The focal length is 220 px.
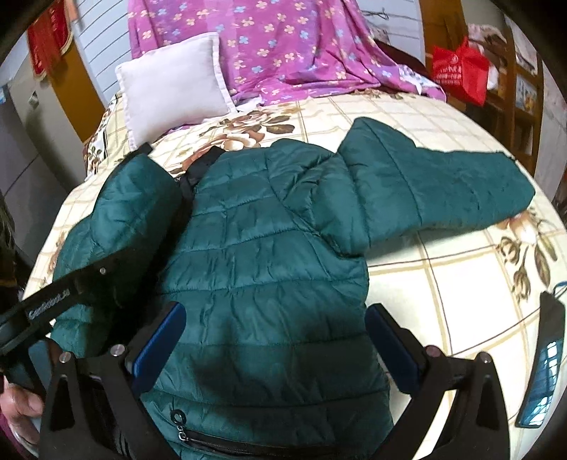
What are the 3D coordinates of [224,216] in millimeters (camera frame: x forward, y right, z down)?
(244, -57, -29)

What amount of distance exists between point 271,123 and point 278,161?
0.799 ft

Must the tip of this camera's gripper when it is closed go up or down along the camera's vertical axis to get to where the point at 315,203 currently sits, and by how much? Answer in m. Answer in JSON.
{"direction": "up", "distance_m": 0.069}

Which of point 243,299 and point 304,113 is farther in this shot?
point 304,113

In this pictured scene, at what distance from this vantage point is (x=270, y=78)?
2.322ft

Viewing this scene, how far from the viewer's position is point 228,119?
532 mm

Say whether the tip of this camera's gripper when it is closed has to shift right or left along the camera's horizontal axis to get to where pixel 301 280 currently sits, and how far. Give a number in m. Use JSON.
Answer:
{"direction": "right", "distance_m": 0.021}

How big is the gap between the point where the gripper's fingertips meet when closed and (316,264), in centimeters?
5.7

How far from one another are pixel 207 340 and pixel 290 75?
91.5 cm

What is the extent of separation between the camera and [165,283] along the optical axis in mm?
199

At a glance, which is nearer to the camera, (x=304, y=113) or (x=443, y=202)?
(x=443, y=202)

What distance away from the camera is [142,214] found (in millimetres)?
175

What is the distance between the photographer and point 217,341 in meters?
0.152

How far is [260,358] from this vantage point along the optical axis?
138 mm

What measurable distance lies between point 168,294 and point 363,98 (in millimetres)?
633

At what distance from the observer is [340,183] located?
0.557 feet

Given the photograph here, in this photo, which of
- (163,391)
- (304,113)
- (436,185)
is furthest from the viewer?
(304,113)

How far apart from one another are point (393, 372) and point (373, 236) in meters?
0.098

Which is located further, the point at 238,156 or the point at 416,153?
the point at 238,156

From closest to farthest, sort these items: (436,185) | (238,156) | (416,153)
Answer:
(436,185), (416,153), (238,156)

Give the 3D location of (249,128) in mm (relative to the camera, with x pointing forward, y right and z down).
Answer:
(448, -55, -260)

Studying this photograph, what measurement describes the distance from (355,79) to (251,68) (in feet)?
1.338

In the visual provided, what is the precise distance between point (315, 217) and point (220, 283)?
0.102 metres

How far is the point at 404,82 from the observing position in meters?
0.523

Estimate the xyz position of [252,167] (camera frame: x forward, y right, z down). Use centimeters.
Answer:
(27.3, -2.8, -9.8)

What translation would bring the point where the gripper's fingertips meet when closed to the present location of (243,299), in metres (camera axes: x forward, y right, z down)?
(0.042, -0.026, 0.010)

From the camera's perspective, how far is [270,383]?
0.125 meters
